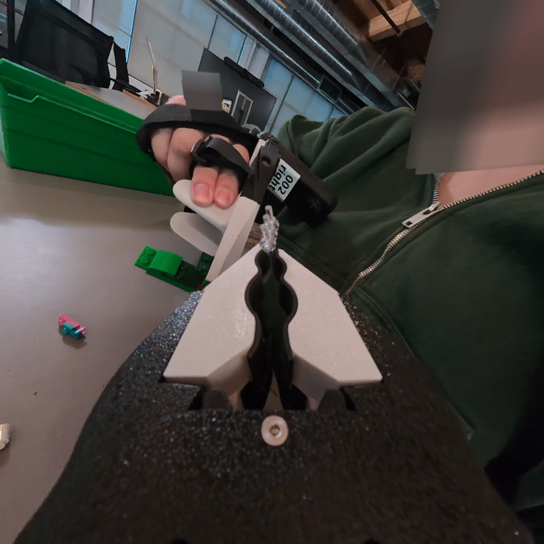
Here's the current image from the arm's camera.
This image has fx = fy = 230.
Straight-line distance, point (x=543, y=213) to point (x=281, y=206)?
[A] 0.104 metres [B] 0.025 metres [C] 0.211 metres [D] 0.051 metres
C
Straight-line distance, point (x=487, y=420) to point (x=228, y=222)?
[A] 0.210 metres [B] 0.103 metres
A
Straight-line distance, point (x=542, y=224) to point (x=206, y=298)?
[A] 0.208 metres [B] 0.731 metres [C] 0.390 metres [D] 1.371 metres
A
